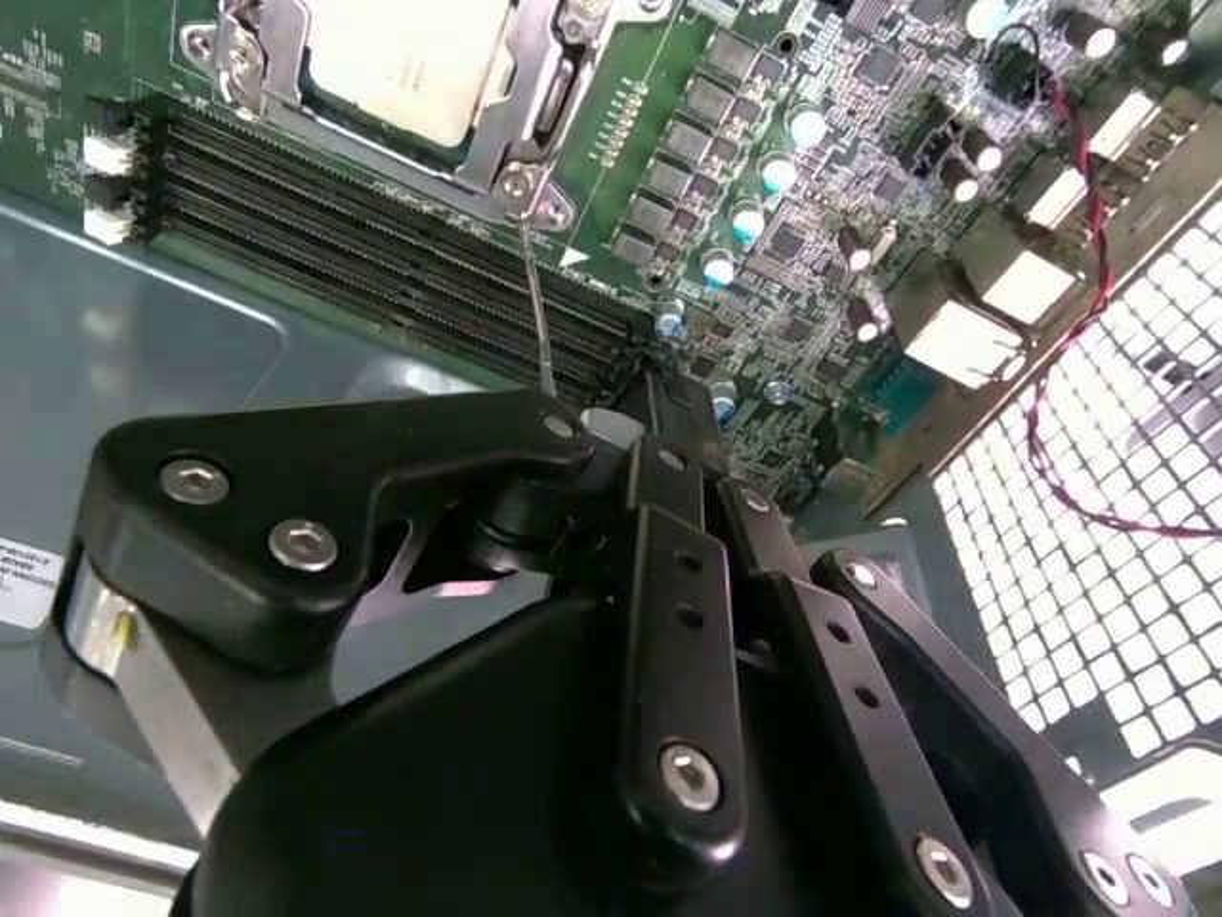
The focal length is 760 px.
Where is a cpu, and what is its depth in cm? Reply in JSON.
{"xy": [390, 69], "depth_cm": 17.5}
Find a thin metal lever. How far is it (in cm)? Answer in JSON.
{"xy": [537, 287], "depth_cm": 21.4}
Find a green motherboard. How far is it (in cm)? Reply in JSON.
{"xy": [802, 247], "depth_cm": 20.3}
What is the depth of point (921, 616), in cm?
11.6
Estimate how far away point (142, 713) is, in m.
0.075
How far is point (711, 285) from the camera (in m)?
0.203
